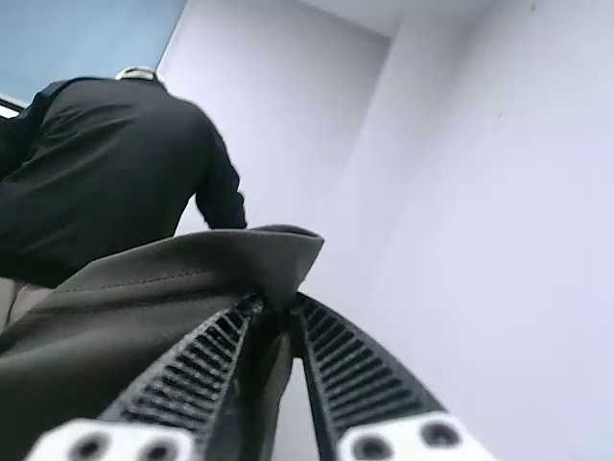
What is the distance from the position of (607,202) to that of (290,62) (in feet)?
4.21

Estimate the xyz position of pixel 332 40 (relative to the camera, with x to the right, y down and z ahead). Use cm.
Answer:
(12.2, -72.2, 171.5)

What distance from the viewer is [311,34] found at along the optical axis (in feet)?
5.62

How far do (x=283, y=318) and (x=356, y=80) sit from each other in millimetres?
1679

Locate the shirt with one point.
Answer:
(145, 288)

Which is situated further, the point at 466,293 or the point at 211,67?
the point at 211,67

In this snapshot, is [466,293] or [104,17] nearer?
[466,293]

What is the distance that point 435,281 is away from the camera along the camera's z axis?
1.04m

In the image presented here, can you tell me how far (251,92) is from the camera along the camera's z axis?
1652mm

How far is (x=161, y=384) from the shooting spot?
92 millimetres

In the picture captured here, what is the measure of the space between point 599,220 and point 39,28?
1.90 meters

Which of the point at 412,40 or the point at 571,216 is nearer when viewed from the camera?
the point at 571,216

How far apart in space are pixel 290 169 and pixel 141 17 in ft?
2.73

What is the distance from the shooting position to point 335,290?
136.1cm

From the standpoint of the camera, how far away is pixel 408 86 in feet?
4.83

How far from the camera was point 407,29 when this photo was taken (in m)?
1.50

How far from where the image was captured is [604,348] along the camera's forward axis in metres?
0.58

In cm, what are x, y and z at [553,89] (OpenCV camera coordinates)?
(51.5, -27.6, 89.5)
